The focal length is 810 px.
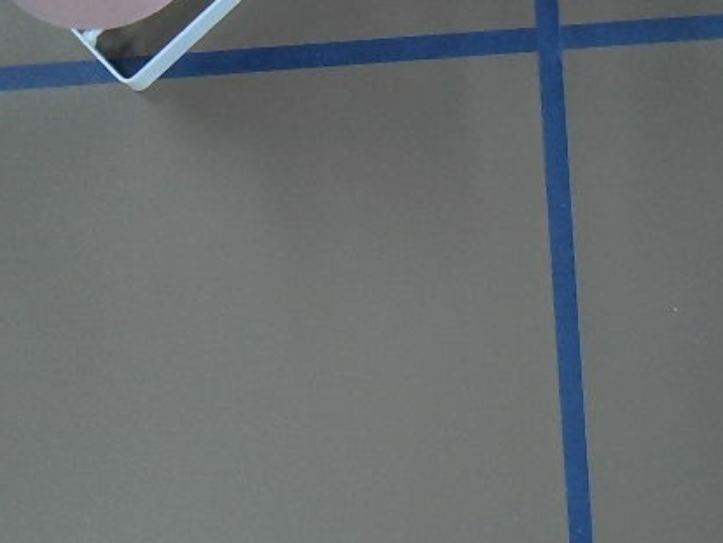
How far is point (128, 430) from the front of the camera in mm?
353

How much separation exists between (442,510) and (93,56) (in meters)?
0.24

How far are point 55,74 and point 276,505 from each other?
20.6 centimetres

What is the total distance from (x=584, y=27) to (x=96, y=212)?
0.22 metres

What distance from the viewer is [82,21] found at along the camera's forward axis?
0.926 feet

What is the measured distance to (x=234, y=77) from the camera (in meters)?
0.35

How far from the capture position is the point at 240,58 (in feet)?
1.15

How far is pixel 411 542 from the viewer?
0.34 metres

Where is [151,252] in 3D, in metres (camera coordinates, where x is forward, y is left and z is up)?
(0.353, 0.089, 0.008)

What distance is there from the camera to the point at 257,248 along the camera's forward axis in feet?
1.15

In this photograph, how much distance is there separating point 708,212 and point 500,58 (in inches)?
4.31

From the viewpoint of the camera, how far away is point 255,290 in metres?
0.35

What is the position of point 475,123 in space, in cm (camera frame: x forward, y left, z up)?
(34.4, -4.8, 6.3)

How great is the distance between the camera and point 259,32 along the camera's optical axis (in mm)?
351

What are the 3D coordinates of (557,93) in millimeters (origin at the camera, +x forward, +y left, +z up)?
(342, -83, 75)

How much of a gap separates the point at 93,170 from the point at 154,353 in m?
0.08

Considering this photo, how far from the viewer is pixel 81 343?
0.35 meters

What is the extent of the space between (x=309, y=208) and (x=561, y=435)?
145 mm
